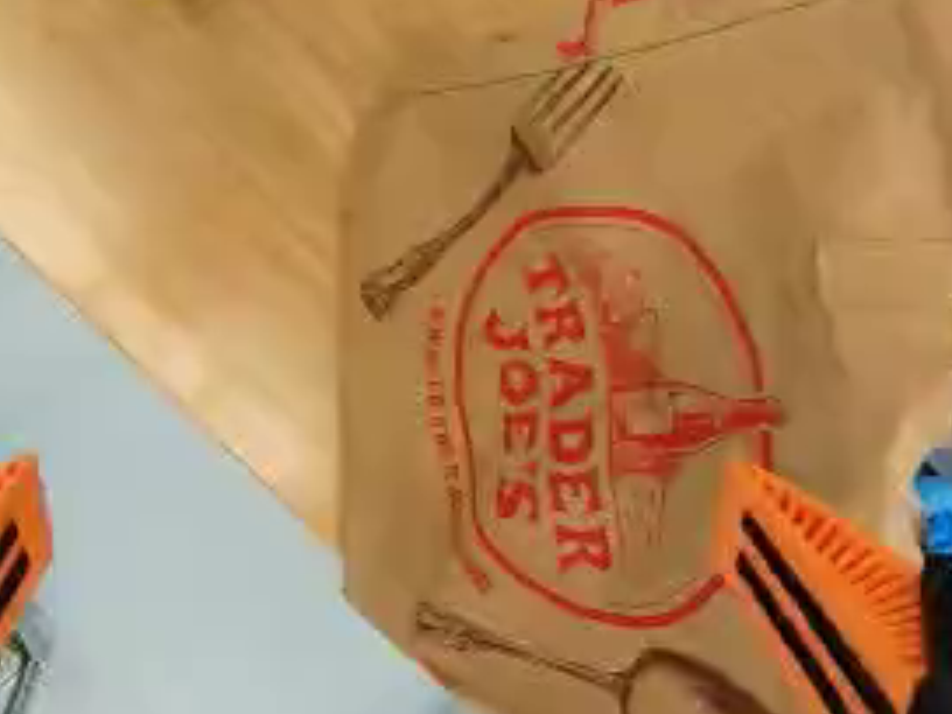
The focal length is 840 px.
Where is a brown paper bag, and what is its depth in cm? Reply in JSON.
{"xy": [659, 246], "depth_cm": 32.7}
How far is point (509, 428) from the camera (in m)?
0.412
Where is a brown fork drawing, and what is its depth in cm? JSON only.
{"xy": [565, 106], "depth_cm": 33.0}
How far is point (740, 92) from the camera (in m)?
0.278
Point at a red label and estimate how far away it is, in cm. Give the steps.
Location: (596, 449)
Opposite edges: (616, 208), (616, 621)
Size in pixels = 621 - 208 = 413 px
True size ≈ 17.4 cm
Distance from the camera = focal length · true size / size in pixels = 840 · 17.4 / 413 = 35.4 cm
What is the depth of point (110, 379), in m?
1.161
